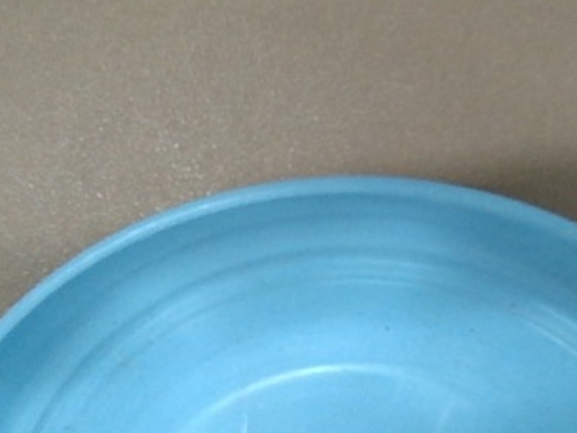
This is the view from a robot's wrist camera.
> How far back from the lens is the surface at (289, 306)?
15.7 cm
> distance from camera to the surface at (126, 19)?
17.0 cm
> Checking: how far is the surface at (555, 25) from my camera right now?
15.5 cm
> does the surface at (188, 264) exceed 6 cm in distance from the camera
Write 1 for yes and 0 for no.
1
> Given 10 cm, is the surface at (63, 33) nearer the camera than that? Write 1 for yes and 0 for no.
0
